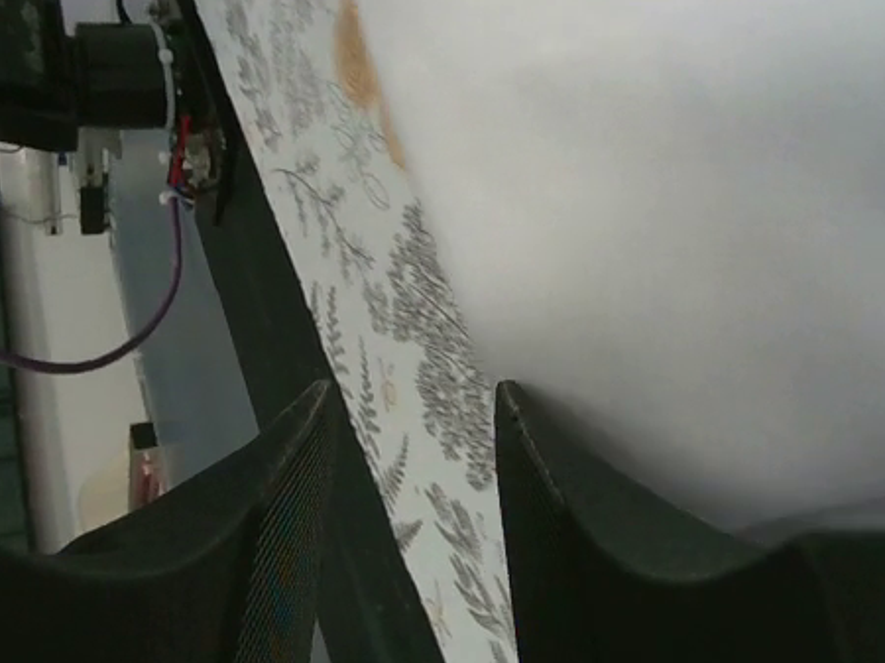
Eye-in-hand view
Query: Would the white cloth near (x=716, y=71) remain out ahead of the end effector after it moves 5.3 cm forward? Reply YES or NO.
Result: NO
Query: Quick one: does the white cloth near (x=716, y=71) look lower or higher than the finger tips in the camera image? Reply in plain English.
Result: The white cloth near (x=716, y=71) is higher in the camera image.
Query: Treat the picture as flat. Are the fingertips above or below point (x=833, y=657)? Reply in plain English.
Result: The fingertips appear above point (x=833, y=657) in the picture.
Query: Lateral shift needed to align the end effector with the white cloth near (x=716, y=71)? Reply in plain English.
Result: I'd say 4.8 cm right.
